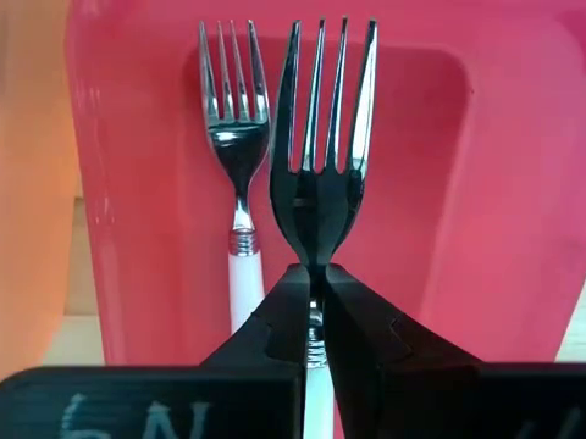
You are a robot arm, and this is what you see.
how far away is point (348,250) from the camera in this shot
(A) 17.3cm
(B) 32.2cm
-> (A) 17.3cm
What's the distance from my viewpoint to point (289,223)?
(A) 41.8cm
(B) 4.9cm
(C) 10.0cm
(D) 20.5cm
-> (C) 10.0cm
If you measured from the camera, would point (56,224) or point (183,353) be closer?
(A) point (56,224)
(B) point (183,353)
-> (A) point (56,224)
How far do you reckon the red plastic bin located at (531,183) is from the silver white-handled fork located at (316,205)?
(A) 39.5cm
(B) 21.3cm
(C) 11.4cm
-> (C) 11.4cm
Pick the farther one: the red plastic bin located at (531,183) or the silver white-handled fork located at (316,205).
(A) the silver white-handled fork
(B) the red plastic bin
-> (B) the red plastic bin
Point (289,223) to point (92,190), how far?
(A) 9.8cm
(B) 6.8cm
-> (A) 9.8cm
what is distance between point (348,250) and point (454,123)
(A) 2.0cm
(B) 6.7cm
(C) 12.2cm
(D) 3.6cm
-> (B) 6.7cm
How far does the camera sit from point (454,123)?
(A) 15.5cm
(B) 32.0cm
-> (A) 15.5cm
